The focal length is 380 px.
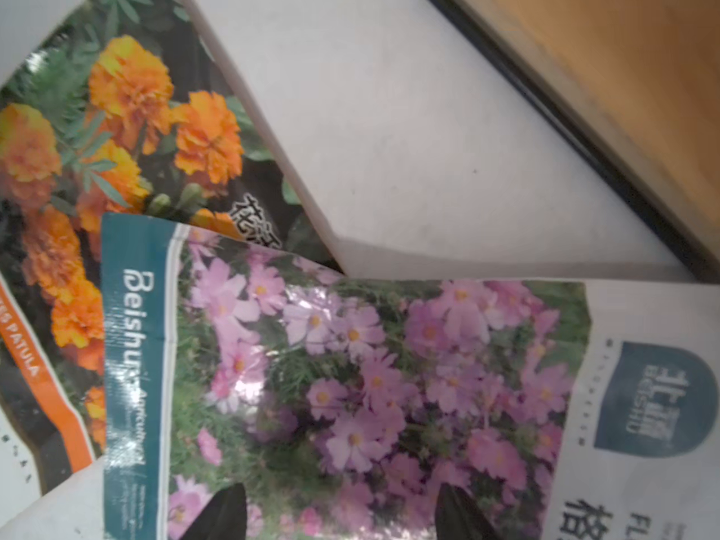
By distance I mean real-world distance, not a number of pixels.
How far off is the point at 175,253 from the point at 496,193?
0.09 metres

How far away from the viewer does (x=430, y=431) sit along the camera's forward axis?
0.10 metres

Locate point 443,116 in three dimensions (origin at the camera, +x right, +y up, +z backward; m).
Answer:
(0.021, 0.036, -0.101)

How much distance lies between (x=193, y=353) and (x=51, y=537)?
0.302 feet

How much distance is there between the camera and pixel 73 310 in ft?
0.39

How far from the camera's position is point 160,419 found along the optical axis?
108mm

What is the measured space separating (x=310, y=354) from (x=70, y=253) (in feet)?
0.28

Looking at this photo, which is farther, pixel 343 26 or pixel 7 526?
pixel 7 526

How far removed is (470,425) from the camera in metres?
0.10

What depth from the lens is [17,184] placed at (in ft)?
0.40

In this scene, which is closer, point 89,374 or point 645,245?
point 645,245

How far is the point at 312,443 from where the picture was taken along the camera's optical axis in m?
0.10

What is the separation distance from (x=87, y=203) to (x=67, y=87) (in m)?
0.03

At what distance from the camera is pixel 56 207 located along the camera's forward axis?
0.12 m

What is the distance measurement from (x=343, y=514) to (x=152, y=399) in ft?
0.21

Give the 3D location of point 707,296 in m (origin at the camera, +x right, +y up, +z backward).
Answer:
(0.078, -0.006, -0.089)

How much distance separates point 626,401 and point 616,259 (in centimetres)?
3.2

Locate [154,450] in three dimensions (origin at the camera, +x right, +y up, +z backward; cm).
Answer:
(-6.3, -5.1, -11.0)

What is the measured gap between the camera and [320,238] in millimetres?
106

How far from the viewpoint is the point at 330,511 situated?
0.10 m

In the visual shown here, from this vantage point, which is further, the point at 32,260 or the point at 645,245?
the point at 32,260
